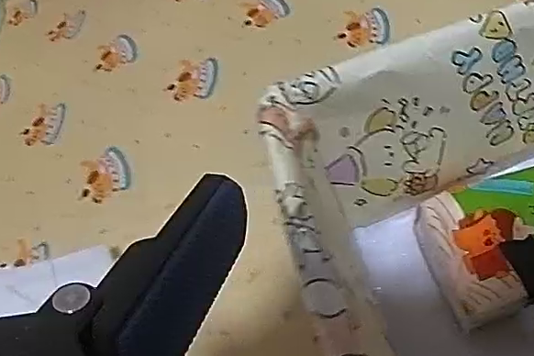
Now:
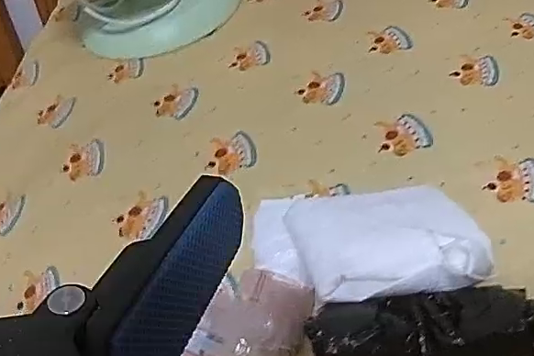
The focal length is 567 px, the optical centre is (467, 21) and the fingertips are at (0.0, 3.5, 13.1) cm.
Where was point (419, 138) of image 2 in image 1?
[118, 178]
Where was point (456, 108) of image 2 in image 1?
[161, 134]
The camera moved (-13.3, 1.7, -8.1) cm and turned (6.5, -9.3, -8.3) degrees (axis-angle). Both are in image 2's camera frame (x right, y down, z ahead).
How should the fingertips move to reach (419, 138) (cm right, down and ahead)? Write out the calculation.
Match in image 1: (118, 178)
Lens distortion: too large to triangulate
Estimated depth: about 36.5 cm
Right of the camera = (x - centre x) * depth / focal length = (419 - 467) * 36.5 / 567 = -3.1 cm
Down from the camera = (y - centre y) * depth / focal length = (138 - 21) * 36.5 / 567 = 7.5 cm
From the fingertips = (right, down, depth) - fingertips = (-3.1, 7.5, 36.5) - (0.0, 3.5, 13.1) = (-3.1, 4.0, 23.4) cm
Would the fingertips close on that exact spot? no
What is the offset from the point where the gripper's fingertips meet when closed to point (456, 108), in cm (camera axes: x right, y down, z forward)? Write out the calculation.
Match in image 1: (161, 134)
Lens distortion: too large to triangulate
Estimated depth: about 39.0 cm
Right of the camera = (x - centre x) * depth / focal length = (456 - 467) * 39.0 / 567 = -0.8 cm
Down from the camera = (y - centre y) * depth / focal length = (108 - 21) * 39.0 / 567 = 6.0 cm
From the fingertips = (right, down, depth) - fingertips = (-0.8, 6.0, 39.0) - (0.0, 3.5, 13.1) = (-0.8, 2.5, 25.9) cm
Would the fingertips close on that exact spot? no
